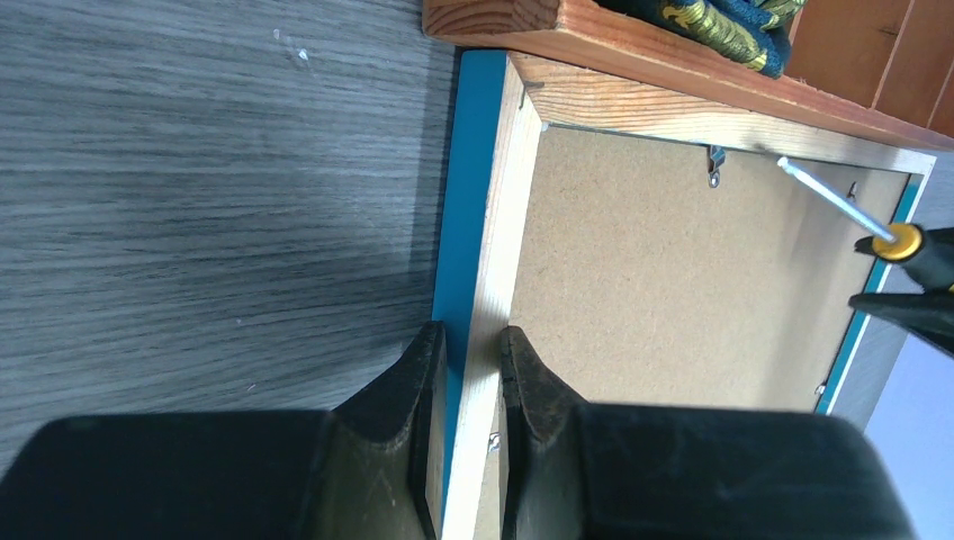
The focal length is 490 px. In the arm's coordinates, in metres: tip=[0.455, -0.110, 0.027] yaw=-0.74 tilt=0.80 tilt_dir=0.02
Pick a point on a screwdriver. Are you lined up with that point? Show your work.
Screwdriver: pixel (902, 244)
Where the gripper would land if it went straight down: (468, 331)
Gap right in the picture ≈ 0.214 m
Gap up in the picture ≈ 0.002 m
Picture right, in the arm's axes = (cos(yaw), sin(yaw)) = (cos(-0.74), sin(-0.74)) = (0.738, -0.674)
Picture up, in the arm's axes = (-sin(yaw), cos(yaw)) = (0.674, 0.738)
Move = gap right · picture right + gap up · picture up = 0.214 · (0.738, -0.674) + 0.002 · (0.674, 0.738) = (0.159, -0.143) m
Target = tip + move = (0.455, -0.110) + (0.159, -0.143) = (0.614, -0.253) m
Distance to move = √(0.159² + (-0.143)²) = 0.214 m
Lined up (within 0.02 m)? 0.214 ≥ 0.02, so no
